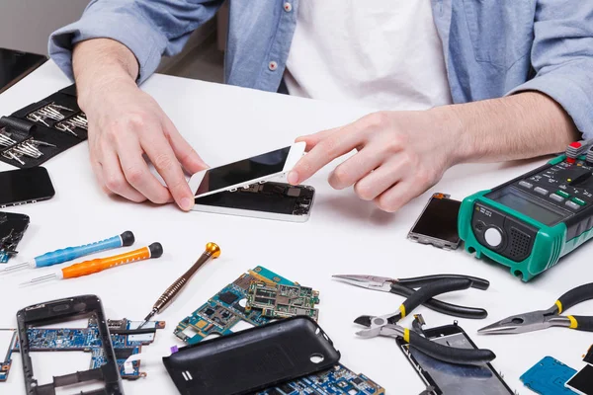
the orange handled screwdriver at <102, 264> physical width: 1.2 centimetres
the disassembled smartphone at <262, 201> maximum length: 13.1 centimetres
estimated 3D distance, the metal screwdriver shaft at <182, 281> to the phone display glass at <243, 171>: 16.3 centimetres
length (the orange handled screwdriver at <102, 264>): 14.9 centimetres
